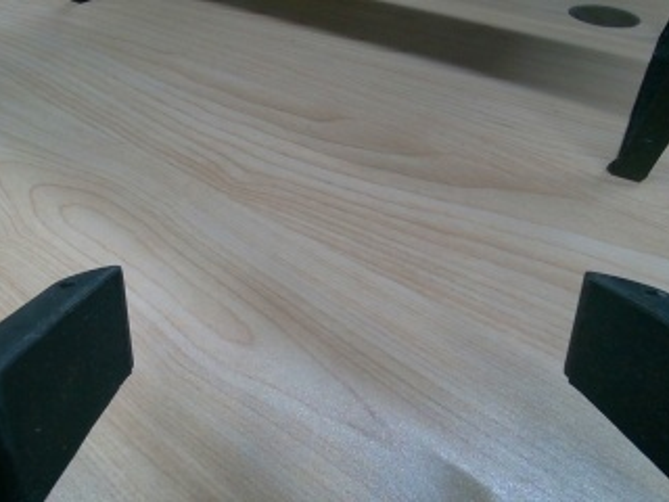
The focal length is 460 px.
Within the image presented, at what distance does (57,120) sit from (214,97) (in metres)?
0.066

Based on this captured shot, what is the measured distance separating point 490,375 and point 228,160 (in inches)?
4.46

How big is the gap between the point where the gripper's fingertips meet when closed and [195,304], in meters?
0.040

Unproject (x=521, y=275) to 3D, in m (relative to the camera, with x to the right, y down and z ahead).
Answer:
(0.053, 0.007, 0.134)

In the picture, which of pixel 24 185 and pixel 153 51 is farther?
pixel 153 51

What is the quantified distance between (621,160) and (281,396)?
0.145m

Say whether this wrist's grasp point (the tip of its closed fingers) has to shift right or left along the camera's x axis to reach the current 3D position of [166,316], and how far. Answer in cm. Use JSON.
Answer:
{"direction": "left", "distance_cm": 4.5}

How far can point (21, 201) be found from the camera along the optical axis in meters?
0.144

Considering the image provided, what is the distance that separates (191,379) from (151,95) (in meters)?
0.147

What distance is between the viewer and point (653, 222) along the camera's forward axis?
15.4 cm

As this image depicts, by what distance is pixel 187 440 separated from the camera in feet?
0.310

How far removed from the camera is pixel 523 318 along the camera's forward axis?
0.404 ft

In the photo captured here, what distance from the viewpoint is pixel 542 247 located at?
0.467 feet

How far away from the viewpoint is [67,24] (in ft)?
0.845

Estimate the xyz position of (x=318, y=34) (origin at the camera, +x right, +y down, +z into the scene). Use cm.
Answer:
(-0.9, -12.2, 25.5)

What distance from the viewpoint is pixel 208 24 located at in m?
0.263

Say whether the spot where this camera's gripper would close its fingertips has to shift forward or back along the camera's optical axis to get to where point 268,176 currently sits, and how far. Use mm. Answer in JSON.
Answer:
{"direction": "forward", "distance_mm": 47}

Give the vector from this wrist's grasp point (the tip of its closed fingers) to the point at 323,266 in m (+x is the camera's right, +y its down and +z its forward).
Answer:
(-0.005, -0.002, 0.019)

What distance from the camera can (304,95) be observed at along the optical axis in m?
0.203

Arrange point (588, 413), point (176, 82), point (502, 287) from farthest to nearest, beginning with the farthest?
1. point (176, 82)
2. point (502, 287)
3. point (588, 413)

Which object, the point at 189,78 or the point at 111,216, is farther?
the point at 189,78

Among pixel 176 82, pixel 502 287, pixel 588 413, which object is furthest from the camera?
pixel 176 82

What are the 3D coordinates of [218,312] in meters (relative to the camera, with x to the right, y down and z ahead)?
(-0.031, 0.016, 0.118)

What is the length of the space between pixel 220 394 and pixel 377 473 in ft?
0.125

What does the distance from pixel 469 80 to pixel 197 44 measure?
0.142 m

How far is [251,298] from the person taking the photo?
122mm
